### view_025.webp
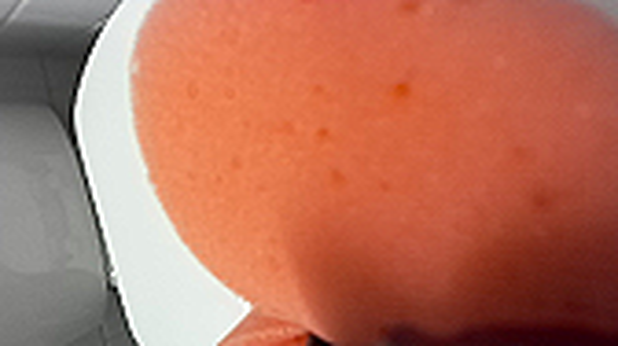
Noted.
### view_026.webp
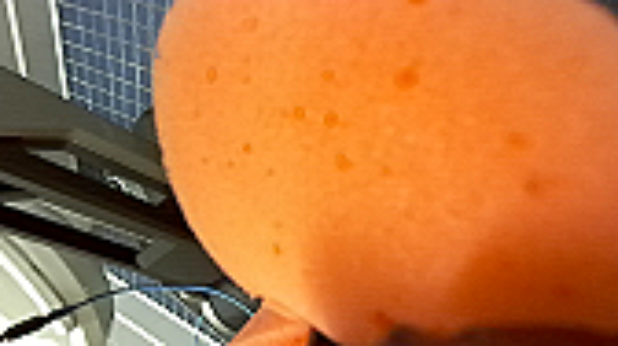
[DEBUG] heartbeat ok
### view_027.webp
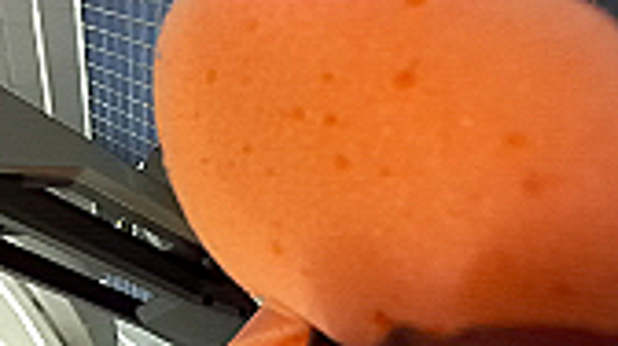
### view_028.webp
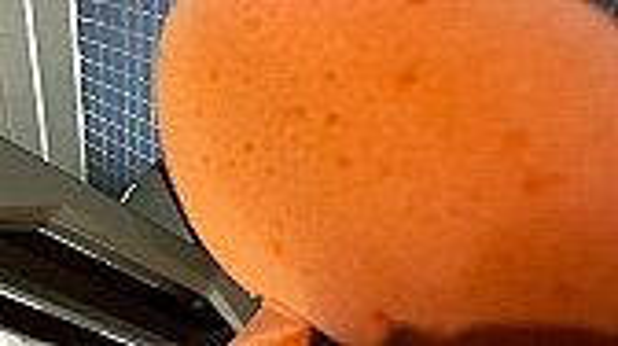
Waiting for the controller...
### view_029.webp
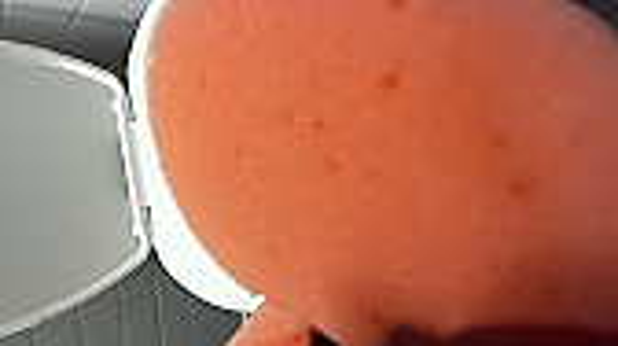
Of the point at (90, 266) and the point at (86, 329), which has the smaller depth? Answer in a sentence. The closer one is the point at (90, 266).
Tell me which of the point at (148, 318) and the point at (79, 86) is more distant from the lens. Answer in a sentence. The point at (148, 318) sits farther back.
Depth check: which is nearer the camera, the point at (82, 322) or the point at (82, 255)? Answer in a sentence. It's the point at (82, 255).
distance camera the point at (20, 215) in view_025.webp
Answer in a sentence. Its depth is about 37.6 centimeters.
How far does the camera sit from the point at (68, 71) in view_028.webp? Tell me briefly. 88.6 centimeters, roughly.
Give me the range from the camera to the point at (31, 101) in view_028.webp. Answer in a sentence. That's 84.8 centimeters.
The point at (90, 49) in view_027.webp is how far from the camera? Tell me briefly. Approximately 89.5 centimeters.
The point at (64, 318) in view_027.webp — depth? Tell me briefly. 51.2 centimeters, roughly.
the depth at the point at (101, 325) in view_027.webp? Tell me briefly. About 57.2 centimeters.
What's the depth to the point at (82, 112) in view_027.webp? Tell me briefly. Looks like 98.1 centimeters.
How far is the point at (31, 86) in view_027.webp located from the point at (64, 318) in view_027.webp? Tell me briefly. About 67.4 centimeters.
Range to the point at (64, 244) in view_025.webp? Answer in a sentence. The depth is 40.8 centimeters.
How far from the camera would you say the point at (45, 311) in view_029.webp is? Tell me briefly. 41.3 centimeters from the camera.
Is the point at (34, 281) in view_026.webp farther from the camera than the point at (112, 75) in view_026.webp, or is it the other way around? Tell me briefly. Looks like the point at (112, 75) in view_026.webp.
